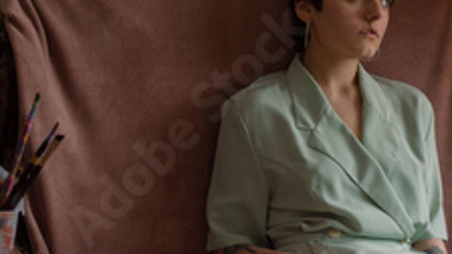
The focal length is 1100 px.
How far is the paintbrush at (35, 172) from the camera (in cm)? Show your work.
Edges: (57, 134), (5, 211)
Physical size parallel to the image plane ~ 14.4 cm
Size in the image = sqrt((57 - 5)**2 + (211 - 134)**2) = 93 px
Depth = focal length * physical size / size in the image = 1100 * 14.4 / 93 = 170.3 cm
